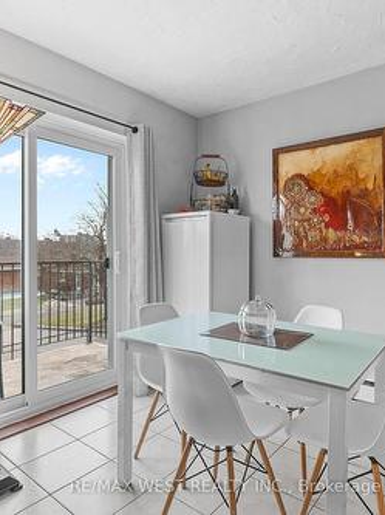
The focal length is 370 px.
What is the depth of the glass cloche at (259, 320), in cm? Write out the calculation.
Edge pixels: (256, 296), (256, 339)
True size ≈ 21.6 cm
Size in pixels = 339 − 296 = 43 px
Distance from the camera = focal length × true size ÷ size in pixels = 370 × 21.6 ÷ 43 = 185.9 cm
